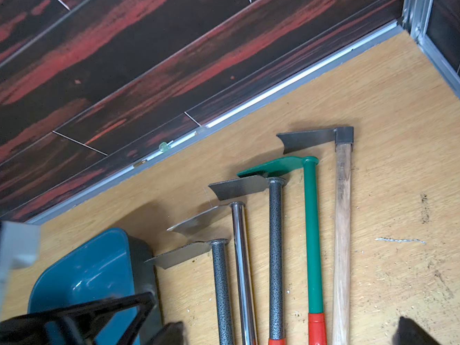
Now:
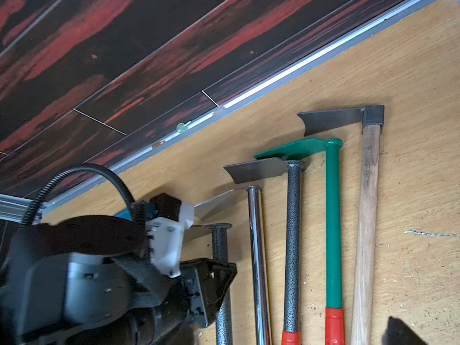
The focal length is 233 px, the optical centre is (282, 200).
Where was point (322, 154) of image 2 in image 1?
[300, 170]
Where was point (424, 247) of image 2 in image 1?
[393, 252]
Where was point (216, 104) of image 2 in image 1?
[198, 124]
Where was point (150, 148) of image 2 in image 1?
[132, 167]
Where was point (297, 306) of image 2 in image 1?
[281, 314]
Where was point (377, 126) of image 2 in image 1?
[348, 145]
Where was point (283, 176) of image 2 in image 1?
[265, 191]
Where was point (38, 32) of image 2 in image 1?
[22, 60]
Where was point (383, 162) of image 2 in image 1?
[355, 177]
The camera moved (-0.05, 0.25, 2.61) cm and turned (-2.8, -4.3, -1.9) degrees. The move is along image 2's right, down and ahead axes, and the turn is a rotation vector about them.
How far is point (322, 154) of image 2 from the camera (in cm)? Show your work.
Match in image 1: (300, 170)
Lens distortion: small
Corrected for the turn = (300, 170) rotated by (2.8, 4.3, 1.9) degrees = (319, 159)
Shift in y = 159 - 154 = 5 px, too small to triangulate
Depth ≈ 39.5 cm
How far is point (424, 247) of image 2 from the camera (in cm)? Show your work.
Match in image 1: (393, 252)
Lens distortion: small
Corrected for the turn = (393, 252) rotated by (2.8, 4.3, 1.9) degrees = (412, 246)
Shift in x = 412 - 424 = -12 px
Pixels from centre = 412 - 282 = 130 px
Depth = (focal length · move right - pixels from centre · move ahead) / shift = (233 · (-0.05) - 130 · 2.61) / (-12) = (-11.65 - 339.3) / (-12) = -350.95 / (-12) = 29.2 cm
